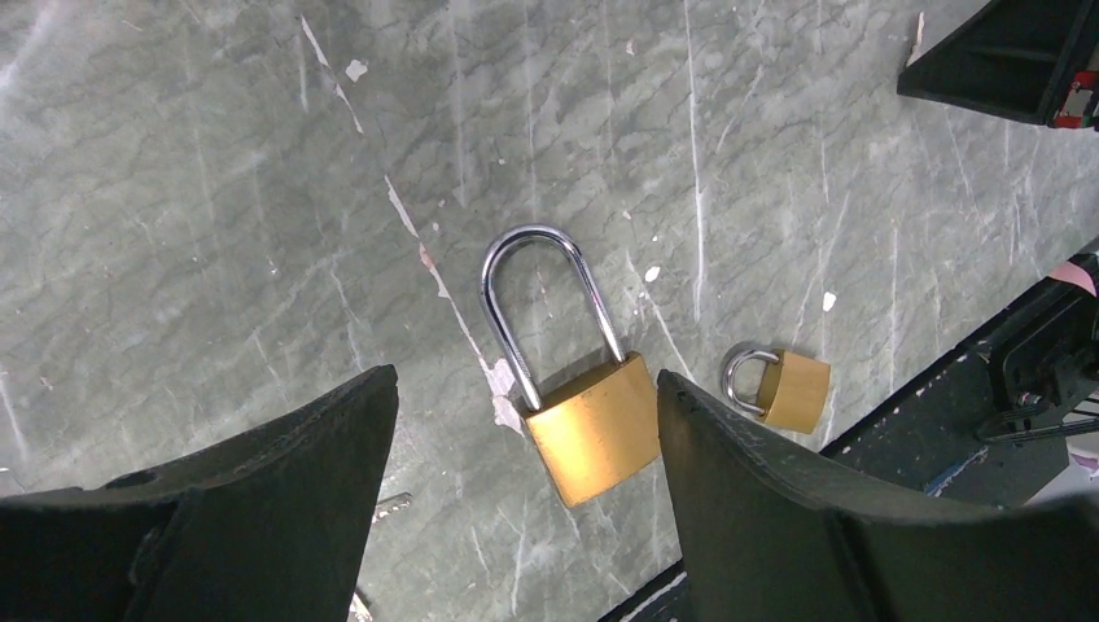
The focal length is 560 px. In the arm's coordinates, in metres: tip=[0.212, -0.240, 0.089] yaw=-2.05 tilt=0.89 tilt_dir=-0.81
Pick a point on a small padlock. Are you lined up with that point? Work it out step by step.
Small padlock: pixel (592, 420)
Where the gripper would land, going straight down: (459, 346)
Offset right in the picture ≈ 0.051 m
Offset up in the picture ≈ -0.030 m
Picture right, in the arm's axes = (cos(yaw), sin(yaw)) = (cos(-2.05), sin(-2.05)) = (-0.461, -0.887)
Picture up, in the arm's axes = (-sin(yaw), cos(yaw)) = (0.887, -0.461)
Move = offset right × picture right + offset up × picture up = 0.051 × (-0.461, -0.887) + (-0.030) × (0.887, -0.461) = (-0.050, -0.031) m
New position = tip + move = (0.212, -0.240) + (-0.050, -0.031) = (0.162, -0.271) m
Length of the move = √((-0.050)² + (-0.031)²) = 0.059 m
Lined up (within 0.02 m)? 0.059 ≥ 0.02, so no
